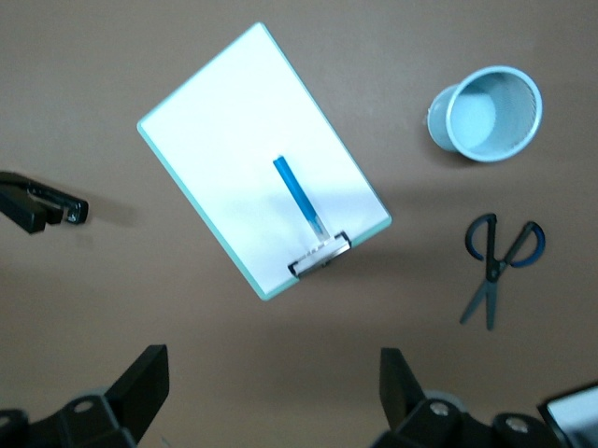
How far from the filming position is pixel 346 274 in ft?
1.68

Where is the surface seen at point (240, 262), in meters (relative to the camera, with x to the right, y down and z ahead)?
(-0.088, 0.054, 0.526)

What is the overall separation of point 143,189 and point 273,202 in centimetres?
19.3

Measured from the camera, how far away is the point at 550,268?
474mm

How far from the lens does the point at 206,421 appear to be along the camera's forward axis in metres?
0.60

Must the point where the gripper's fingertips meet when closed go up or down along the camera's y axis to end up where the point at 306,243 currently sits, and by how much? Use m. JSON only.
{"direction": "up", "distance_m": 0.035}

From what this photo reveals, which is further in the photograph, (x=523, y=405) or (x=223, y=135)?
(x=523, y=405)

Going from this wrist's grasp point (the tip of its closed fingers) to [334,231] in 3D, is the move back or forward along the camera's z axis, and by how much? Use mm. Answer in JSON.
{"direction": "forward", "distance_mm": 333}

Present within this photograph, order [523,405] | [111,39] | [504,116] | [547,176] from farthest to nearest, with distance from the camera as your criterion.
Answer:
[523,405], [111,39], [547,176], [504,116]

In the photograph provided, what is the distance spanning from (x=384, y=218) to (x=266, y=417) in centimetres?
37.4

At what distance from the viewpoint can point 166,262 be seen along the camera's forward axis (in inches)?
21.38

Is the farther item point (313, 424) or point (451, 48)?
point (313, 424)

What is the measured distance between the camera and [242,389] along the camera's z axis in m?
0.57

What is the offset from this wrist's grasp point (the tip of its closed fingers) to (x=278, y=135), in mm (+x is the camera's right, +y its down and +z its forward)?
(-19, -179, 315)

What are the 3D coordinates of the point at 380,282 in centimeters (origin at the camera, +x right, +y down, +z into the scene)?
(11.1, 8.0, 50.8)

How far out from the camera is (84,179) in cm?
53.1

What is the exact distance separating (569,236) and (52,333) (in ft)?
2.60

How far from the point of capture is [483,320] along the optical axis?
1.642 feet

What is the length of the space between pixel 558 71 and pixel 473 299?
0.985 feet

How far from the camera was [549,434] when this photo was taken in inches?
3.70

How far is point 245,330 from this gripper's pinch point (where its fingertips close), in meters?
0.41

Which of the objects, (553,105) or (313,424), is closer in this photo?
(553,105)

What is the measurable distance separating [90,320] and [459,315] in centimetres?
57.1

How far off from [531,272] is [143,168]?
553 mm

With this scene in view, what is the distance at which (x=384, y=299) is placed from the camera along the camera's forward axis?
0.51 metres

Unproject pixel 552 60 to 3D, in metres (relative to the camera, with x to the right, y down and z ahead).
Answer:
(0.296, -0.195, 0.422)

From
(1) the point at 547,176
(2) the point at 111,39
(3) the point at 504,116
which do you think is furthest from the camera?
(2) the point at 111,39
